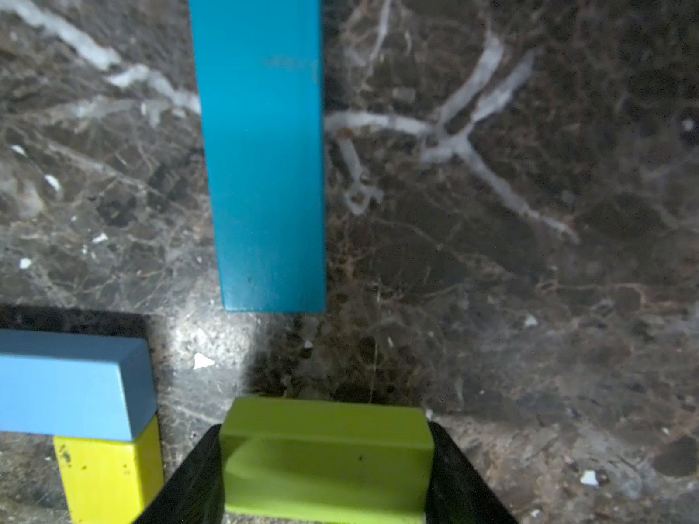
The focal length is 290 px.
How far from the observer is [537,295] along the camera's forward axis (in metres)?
0.099

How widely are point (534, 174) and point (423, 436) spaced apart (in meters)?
0.076

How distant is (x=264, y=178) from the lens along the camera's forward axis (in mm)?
72

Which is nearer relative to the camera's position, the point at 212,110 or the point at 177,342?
the point at 212,110

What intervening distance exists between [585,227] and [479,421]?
0.226 ft

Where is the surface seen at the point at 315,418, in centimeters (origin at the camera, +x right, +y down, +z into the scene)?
(-1.0, 4.2, 8.4)

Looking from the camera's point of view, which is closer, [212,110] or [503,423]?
[212,110]

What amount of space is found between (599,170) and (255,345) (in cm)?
11.4

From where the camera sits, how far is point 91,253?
0.290 feet

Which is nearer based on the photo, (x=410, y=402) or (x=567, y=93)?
(x=567, y=93)

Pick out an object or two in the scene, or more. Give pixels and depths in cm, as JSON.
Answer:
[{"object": "light blue block", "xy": [41, 381], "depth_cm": 8.3}, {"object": "lime-green block", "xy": [325, 458], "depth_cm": 7.9}, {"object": "teal block", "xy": [263, 153], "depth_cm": 7.1}]

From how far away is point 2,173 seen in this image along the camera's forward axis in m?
0.081

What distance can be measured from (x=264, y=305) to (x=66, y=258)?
0.071 metres

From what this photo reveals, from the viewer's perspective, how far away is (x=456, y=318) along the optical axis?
0.328 feet

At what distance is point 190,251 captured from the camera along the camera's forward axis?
0.090 metres

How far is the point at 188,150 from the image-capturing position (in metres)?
0.083

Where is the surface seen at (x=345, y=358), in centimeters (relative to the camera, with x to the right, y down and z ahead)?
(-0.2, 3.1, 10.2)

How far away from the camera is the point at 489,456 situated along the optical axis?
115 millimetres
